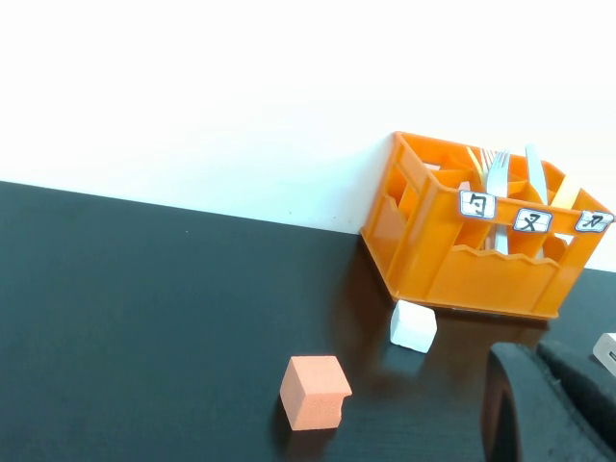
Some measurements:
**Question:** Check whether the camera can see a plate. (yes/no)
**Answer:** no

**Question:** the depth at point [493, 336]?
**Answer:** approx. 58.9 cm

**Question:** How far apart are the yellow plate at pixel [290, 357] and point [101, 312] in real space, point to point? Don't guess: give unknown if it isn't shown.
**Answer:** unknown

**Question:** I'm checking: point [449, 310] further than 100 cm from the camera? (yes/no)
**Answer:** no

